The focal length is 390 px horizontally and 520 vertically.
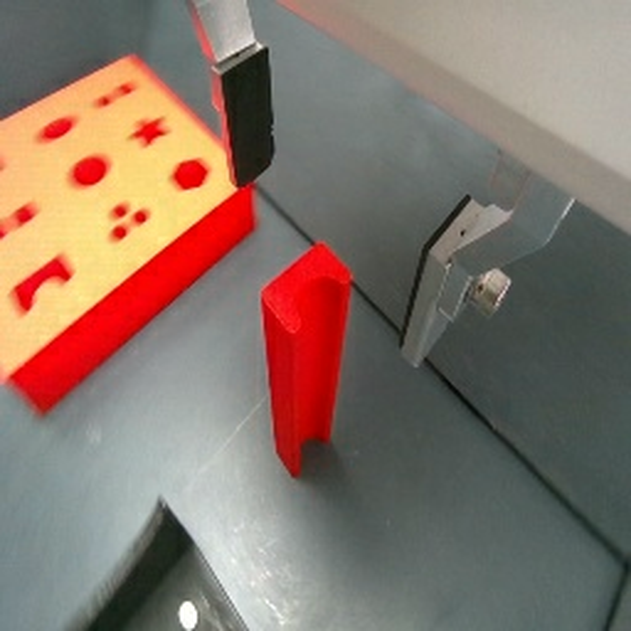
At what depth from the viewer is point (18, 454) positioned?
0.293 meters

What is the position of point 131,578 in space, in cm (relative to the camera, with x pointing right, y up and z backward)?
(-9.8, -11.0, -21.3)

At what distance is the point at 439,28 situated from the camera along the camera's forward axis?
0.069m

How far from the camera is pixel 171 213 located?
33.8 cm

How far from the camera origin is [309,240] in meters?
0.392

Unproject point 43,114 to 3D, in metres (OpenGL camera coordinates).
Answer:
(-0.276, 0.157, -0.397)

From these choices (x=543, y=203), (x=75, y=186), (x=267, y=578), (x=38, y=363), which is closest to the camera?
(x=543, y=203)

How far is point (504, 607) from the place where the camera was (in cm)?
25.5

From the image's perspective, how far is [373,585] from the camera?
0.851 ft

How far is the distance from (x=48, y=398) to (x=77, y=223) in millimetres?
113

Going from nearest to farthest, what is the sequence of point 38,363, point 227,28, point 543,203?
point 543,203, point 227,28, point 38,363

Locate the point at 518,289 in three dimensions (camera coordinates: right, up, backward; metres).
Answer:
(0.159, 0.015, -0.288)

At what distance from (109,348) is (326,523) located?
210 millimetres

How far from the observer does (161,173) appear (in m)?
0.361

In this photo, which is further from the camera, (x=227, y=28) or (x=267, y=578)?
(x=267, y=578)

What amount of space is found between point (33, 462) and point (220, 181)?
229 mm

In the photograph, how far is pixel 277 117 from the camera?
1.319 feet

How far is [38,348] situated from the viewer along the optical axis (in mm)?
276

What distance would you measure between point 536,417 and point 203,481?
25.2 cm

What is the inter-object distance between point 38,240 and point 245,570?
0.264 m

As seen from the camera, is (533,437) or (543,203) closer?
(543,203)

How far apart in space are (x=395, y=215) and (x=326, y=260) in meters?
0.174

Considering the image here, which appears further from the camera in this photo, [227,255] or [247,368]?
[227,255]
